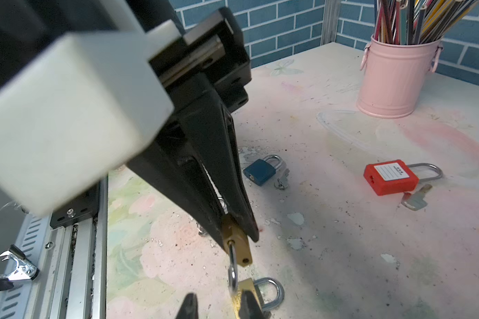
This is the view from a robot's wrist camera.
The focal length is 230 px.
Operator: If the silver key near (414, 202) were exchanged with the dark blue padlock near (259, 170), would the silver key near (414, 202) have to travel leftward in the camera's view?
Robot: yes
Operator: Nudging the red padlock near (391, 178) so it sits further from the image's vertical centre line means moving it which way, right or left?
Robot: right
